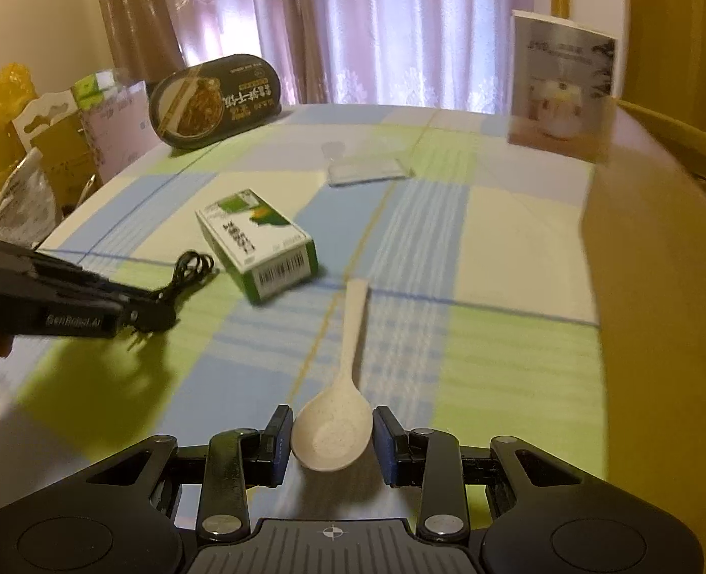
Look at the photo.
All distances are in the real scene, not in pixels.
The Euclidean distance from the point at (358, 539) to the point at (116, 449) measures 19.1 cm.
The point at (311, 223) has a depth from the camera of 32.6 cm.
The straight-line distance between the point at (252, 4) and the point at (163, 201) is 123.9 cm.
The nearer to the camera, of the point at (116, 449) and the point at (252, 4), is the point at (116, 449).
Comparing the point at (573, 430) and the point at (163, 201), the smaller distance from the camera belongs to the point at (573, 430).
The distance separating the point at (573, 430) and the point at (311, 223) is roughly 25.6 cm.
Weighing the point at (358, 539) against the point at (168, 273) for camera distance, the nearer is the point at (358, 539).
